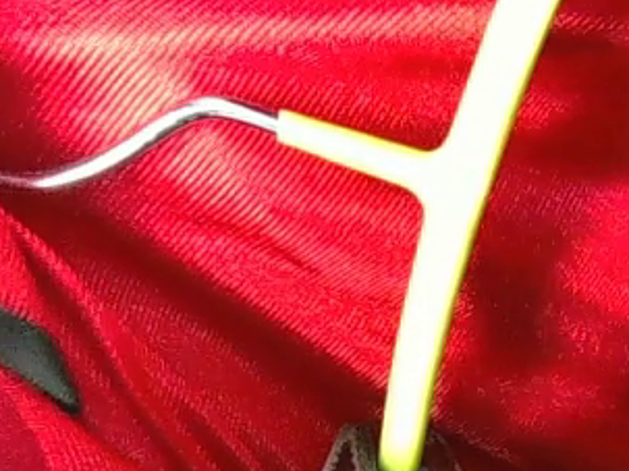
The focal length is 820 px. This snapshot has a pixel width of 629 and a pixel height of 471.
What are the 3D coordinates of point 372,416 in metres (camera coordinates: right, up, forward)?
(0.010, -0.031, 0.139)

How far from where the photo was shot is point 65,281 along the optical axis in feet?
0.451

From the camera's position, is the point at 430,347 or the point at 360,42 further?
the point at 360,42

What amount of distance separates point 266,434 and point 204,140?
0.166 feet

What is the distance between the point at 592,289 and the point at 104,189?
3.46 inches

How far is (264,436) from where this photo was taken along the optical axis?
13.8 centimetres

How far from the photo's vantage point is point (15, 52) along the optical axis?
0.468ft

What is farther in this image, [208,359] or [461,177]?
[208,359]

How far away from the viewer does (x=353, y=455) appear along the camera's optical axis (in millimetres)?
116

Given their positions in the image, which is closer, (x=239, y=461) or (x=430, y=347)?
(x=430, y=347)

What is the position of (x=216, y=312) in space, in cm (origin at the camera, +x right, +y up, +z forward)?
(-1.7, -1.4, 14.4)

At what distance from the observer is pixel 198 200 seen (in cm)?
14.4

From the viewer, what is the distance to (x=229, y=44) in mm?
138

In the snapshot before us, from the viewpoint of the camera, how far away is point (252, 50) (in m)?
0.138

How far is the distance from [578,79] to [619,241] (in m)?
0.030

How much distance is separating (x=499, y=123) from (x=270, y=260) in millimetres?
59

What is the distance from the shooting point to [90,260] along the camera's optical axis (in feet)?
0.473

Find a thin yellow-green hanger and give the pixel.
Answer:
[453, 175]
